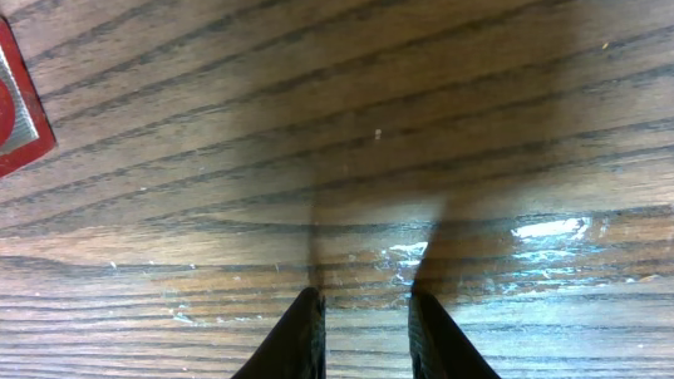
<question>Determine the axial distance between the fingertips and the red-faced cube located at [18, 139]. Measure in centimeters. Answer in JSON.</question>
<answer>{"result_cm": 0.7}</answer>
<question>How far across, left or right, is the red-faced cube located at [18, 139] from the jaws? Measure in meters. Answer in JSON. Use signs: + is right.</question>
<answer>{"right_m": -0.076}</answer>
